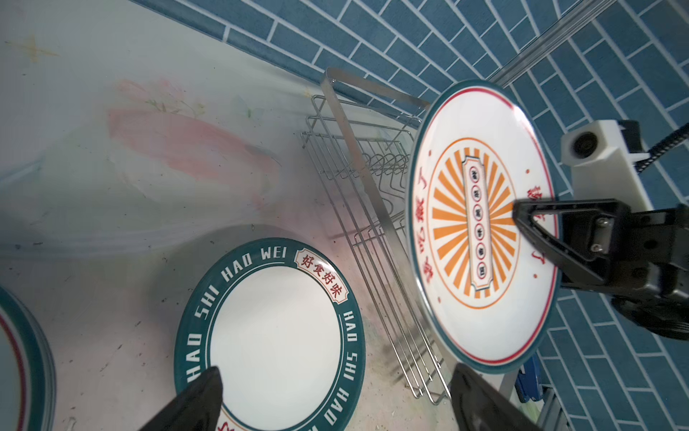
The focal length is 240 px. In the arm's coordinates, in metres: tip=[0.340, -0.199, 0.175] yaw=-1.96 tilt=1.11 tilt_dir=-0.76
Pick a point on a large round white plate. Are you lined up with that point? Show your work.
Large round white plate: pixel (486, 282)
Spot straight below the gripper: (218, 382)
Offset right in the picture ~ 0.117 m
Offset up in the picture ~ 0.053 m
Picture right, in the arm's axes = (cos(yaw), sin(yaw)) = (cos(-1.96), sin(-1.96)) = (-0.379, -0.925)
Picture up, in the arm's axes = (-sin(yaw), cos(yaw)) = (0.925, -0.379)
Move = offset right * picture right + offset up * picture up = 0.117 * (-0.379, -0.925) + 0.053 * (0.925, -0.379) = (0.005, -0.128) m
New position = tip + move = (0.340, -0.199) + (0.005, -0.128) = (0.345, -0.327) m
Length of the move = sqrt(0.005**2 + (-0.128)**2) = 0.128 m
Lined up (within 0.02 m)? 0.128 >= 0.02, so no
